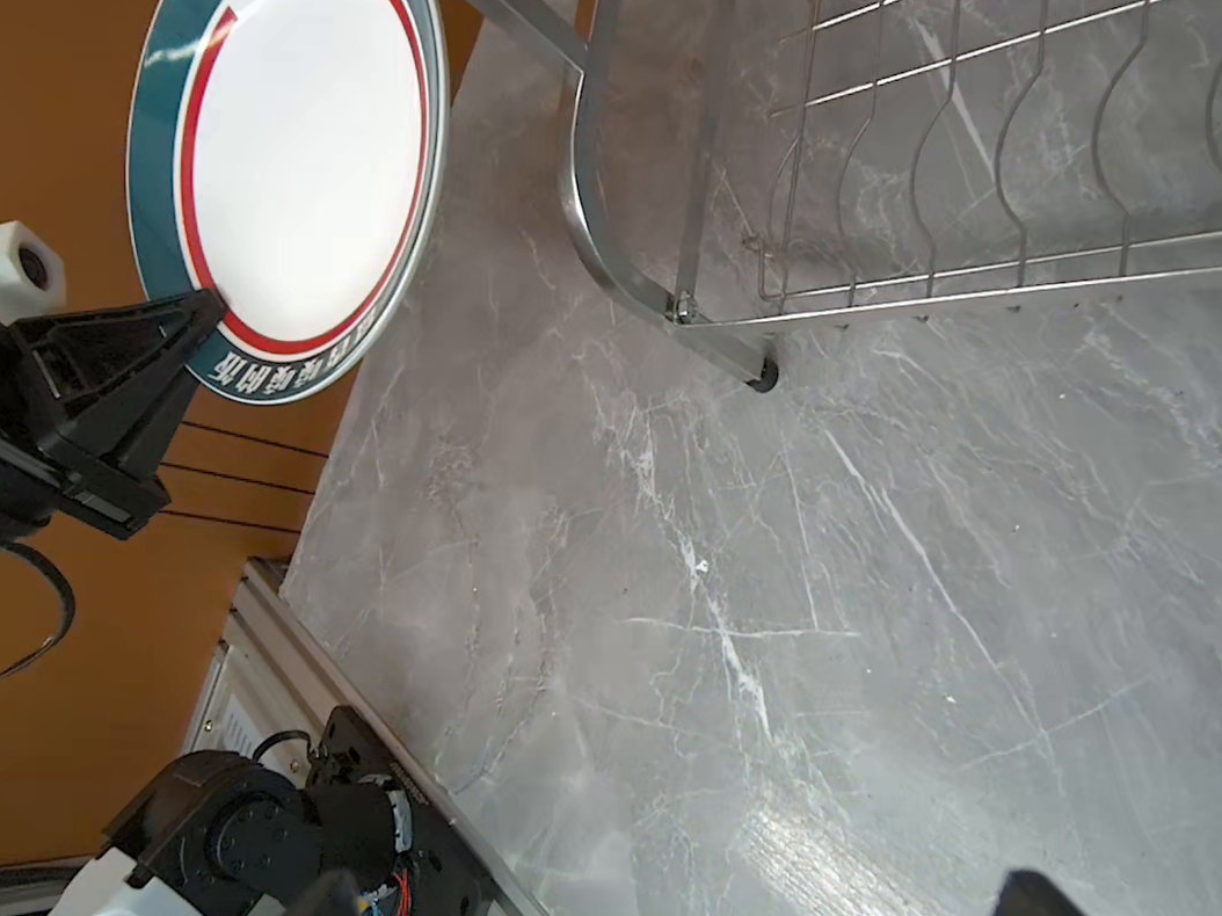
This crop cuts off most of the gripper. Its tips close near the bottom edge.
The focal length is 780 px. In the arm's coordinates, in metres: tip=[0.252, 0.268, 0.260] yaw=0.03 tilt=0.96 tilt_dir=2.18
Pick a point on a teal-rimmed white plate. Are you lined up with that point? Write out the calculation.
Teal-rimmed white plate: pixel (313, 118)
Spot straight below the gripper: (1088, 776)
Error right in the image ~ -0.227 m
Error up in the image ~ 0.249 m
Image right, in the arm's axes = (cos(yaw), sin(yaw)) = (cos(0.03), sin(0.03)) = (1.000, 0.030)
Image up, in the arm's axes = (-sin(yaw), cos(yaw)) = (-0.030, 1.000)
Move = error right * image right + error up * image up = -0.227 * (1.000, 0.030) + 0.249 * (-0.030, 1.000) = (-0.234, 0.242) m
Target = tip + move = (0.252, 0.268) + (-0.234, 0.242) = (0.018, 0.510) m
Length of the move = sqrt((-0.234)**2 + 0.242**2) = 0.337 m
Lined up (within 0.02 m)? 0.337 >= 0.02, so no
